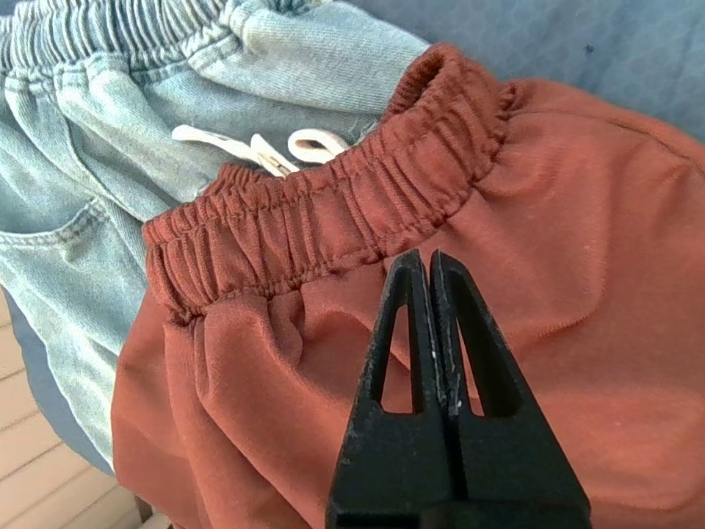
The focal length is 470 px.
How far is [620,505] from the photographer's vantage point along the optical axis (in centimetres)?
18.3

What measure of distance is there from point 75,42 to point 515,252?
0.767ft

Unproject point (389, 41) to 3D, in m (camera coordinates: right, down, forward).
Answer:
(0.016, -0.092, 0.195)

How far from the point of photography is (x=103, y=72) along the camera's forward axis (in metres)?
0.24

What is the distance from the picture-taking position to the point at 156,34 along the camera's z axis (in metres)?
0.23

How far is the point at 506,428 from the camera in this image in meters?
0.07

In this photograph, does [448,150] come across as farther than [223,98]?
No

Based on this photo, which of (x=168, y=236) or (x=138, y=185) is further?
(x=138, y=185)

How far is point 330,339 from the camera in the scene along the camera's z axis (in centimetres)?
16.7

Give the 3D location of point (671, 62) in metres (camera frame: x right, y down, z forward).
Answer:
(0.123, -0.078, 0.171)

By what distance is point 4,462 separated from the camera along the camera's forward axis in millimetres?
1182

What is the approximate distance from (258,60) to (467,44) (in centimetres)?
9.1

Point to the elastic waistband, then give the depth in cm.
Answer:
(328,213), 16.5 cm

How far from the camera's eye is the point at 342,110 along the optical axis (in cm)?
21.4

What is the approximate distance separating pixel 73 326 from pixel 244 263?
25.9cm

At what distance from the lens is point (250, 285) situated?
0.17 metres

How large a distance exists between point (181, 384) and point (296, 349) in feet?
0.16

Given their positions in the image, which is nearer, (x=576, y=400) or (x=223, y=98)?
(x=576, y=400)

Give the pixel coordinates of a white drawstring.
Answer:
[262, 146]
